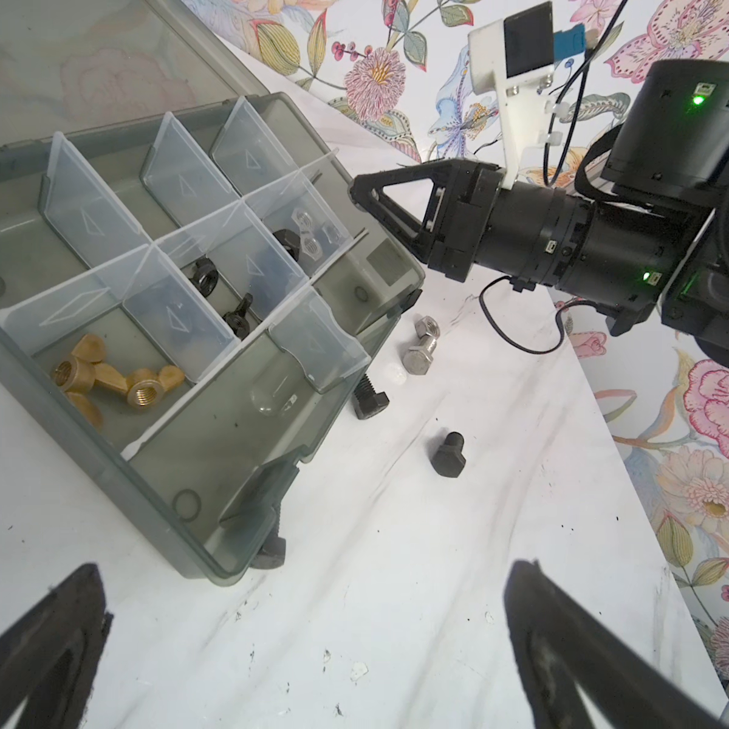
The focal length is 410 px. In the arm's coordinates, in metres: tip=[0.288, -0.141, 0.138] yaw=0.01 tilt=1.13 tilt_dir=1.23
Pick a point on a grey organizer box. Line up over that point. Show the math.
Grey organizer box: pixel (84, 219)
Where the gripper would land: (134, 608)
Error right in the picture ≈ -0.068 m
Error up in the picture ≈ 0.161 m
Picture right, in the arm's axes = (cos(yaw), sin(yaw)) = (cos(0.01), sin(0.01)) = (1.000, 0.010)
Picture up, in the arm's axes = (-sin(yaw), cos(yaw)) = (-0.010, 1.000)
Move = error right × picture right + error up × picture up = -0.068 × (1.000, 0.010) + 0.161 × (-0.010, 1.000) = (-0.070, 0.160) m
New position = tip + move = (0.288, -0.141) + (-0.070, 0.160) = (0.218, 0.019) m
Length of the move = √((-0.070)² + 0.160²) = 0.175 m
Already lined up (within 0.02 m)? 0.175 ≥ 0.02, so no
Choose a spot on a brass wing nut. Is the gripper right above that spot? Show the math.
Brass wing nut: pixel (84, 370)
Where the gripper would land: (134, 608)
Error right in the picture ≈ -0.047 m
Error up in the picture ≈ 0.089 m
Picture right, in the arm's axes = (cos(yaw), sin(yaw)) = (cos(0.01), sin(0.01)) = (1.000, 0.010)
Picture up, in the arm's axes = (-sin(yaw), cos(yaw)) = (-0.010, 1.000)
Move = error right × picture right + error up × picture up = -0.047 × (1.000, 0.010) + 0.089 × (-0.010, 1.000) = (-0.048, 0.089) m
New position = tip + move = (0.288, -0.141) + (-0.048, 0.089) = (0.240, -0.052) m
Length of the move = √((-0.048)² + 0.089²) = 0.101 m
Lined up (within 0.02 m)? 0.101 ≥ 0.02, so no
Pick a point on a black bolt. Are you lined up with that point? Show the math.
Black bolt: pixel (448, 459)
Where the gripper would land: (134, 608)
Error right in the picture ≈ 0.230 m
Error up in the picture ≈ 0.101 m
Picture right, in the arm's axes = (cos(yaw), sin(yaw)) = (cos(0.01), sin(0.01)) = (1.000, 0.010)
Picture up, in the arm's axes = (-sin(yaw), cos(yaw)) = (-0.010, 1.000)
Move = error right × picture right + error up × picture up = 0.230 × (1.000, 0.010) + 0.101 × (-0.010, 1.000) = (0.229, 0.103) m
New position = tip + move = (0.288, -0.141) + (0.229, 0.103) = (0.517, -0.038) m
Length of the move = √(0.229² + 0.103²) = 0.251 m
Lined up (within 0.02 m)? 0.251 ≥ 0.02, so no
